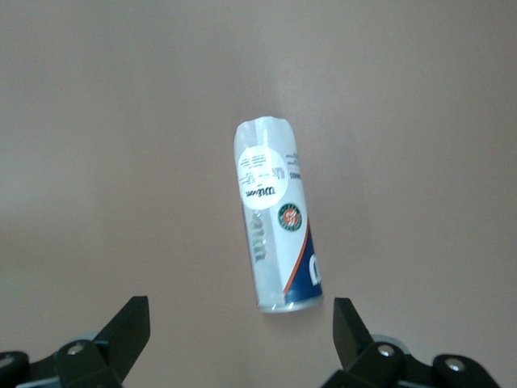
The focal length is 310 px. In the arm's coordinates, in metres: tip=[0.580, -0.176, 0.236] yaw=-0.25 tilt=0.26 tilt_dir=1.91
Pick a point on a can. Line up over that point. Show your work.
Can: pixel (284, 260)
Going straight down, the gripper lands at: (275, 276)
Error right in the picture ≈ 0.010 m
Error up in the picture ≈ 0.016 m
Picture right, in the arm's axes = (cos(yaw), sin(yaw)) = (cos(-0.25), sin(-0.25)) = (0.969, -0.247)
Picture up, in the arm's axes = (-sin(yaw), cos(yaw)) = (0.247, 0.969)
Move = error right * picture right + error up * picture up = 0.010 * (0.969, -0.247) + 0.016 * (0.247, 0.969) = (0.014, 0.013) m
Target = tip + move = (0.580, -0.176) + (0.014, 0.013) = (0.594, -0.163) m
Distance to move = sqrt(0.014^2 + 0.013^2) = 0.019 m
Lined up to begin with (within 0.02 m)? 0.019 < 0.02, so yes
